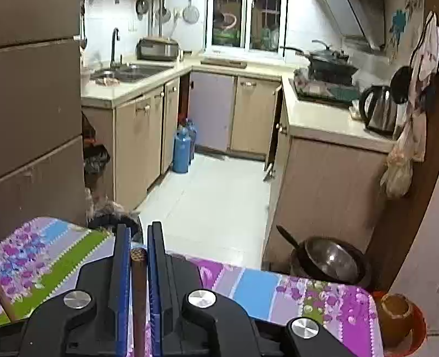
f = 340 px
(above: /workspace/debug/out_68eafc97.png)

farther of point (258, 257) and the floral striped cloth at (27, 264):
Point (258, 257)
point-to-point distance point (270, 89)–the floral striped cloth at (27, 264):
7.9 ft
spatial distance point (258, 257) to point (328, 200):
1.8 ft
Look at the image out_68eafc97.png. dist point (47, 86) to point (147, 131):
3.7 ft
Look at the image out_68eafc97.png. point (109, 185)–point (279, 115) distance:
4.6 ft
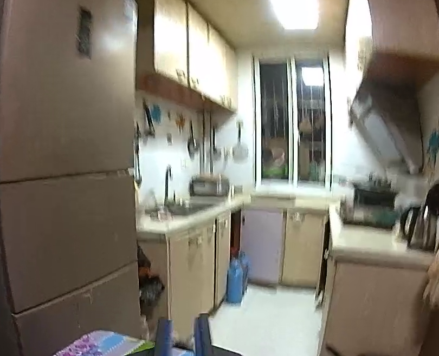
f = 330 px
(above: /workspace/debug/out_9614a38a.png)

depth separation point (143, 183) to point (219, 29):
1.5 ft
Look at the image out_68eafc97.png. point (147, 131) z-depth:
6.5 ft
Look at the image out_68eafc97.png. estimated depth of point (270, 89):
8.7 ft
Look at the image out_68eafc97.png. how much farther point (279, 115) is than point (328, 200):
3.3 ft
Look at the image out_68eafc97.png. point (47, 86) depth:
2.9 ft
